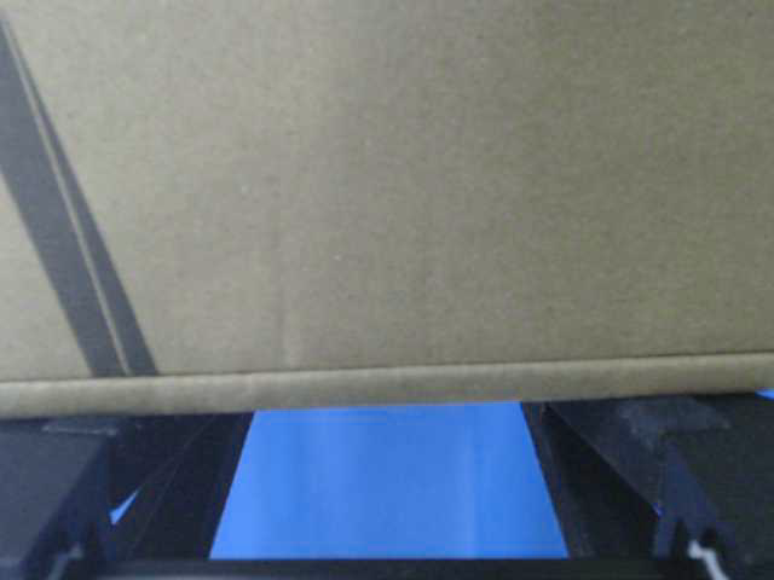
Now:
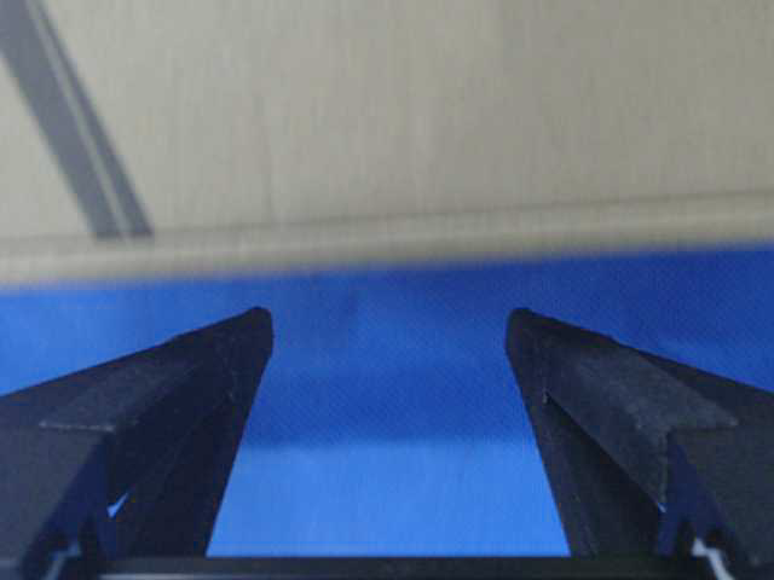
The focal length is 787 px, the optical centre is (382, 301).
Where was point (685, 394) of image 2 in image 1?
on the gripper
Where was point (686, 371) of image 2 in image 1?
on the gripper
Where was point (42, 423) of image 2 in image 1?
on the gripper
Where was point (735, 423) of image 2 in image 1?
on the gripper
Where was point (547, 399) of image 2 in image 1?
on the gripper
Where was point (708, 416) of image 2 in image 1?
on the gripper
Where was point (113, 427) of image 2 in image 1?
on the gripper
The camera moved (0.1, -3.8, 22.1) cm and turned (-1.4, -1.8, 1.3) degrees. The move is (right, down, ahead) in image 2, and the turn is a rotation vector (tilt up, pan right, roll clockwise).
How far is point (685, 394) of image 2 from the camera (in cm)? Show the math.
Match in image 1: it moves with the camera, so can't triangulate
Depth by eye: about 10.0 cm
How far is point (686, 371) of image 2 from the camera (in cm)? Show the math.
Match in image 1: it moves with the camera, so can't triangulate
Depth by eye: about 10.8 cm
